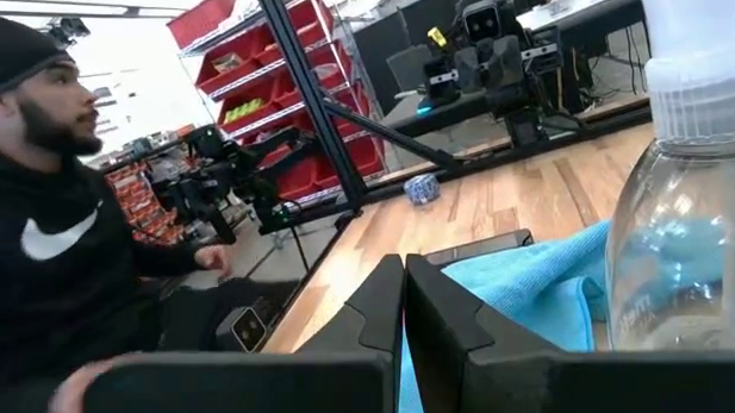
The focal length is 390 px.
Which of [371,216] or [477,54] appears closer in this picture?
[477,54]

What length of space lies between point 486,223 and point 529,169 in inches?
5.77

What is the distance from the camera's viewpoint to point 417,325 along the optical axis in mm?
86

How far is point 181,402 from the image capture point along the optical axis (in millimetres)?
35

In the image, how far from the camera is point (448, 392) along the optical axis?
6.7 cm

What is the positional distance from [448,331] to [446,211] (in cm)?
53.2

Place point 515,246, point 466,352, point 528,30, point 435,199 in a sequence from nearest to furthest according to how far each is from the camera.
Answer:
point 466,352, point 515,246, point 528,30, point 435,199

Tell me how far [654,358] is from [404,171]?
0.77 meters

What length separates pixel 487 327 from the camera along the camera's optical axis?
0.07m

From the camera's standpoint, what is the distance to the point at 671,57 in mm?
85

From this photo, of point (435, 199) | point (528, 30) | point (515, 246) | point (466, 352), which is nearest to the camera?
point (466, 352)

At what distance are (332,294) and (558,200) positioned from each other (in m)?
0.31

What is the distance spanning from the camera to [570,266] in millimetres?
326

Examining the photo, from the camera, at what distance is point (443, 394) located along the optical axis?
7.0 centimetres

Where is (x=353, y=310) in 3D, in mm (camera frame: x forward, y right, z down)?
(70, -3, 19)

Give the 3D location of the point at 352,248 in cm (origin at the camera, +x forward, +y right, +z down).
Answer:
(61.6, -2.4, 6.6)

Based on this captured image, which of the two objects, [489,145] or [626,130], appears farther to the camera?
[489,145]

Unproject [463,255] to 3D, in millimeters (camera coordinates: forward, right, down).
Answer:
(450, 112, 57)

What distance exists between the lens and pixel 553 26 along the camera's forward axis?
0.50 metres

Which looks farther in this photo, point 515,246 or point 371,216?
point 371,216

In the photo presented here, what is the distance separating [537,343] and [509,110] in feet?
2.16

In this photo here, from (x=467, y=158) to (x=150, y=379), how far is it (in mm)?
723

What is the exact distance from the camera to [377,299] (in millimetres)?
75
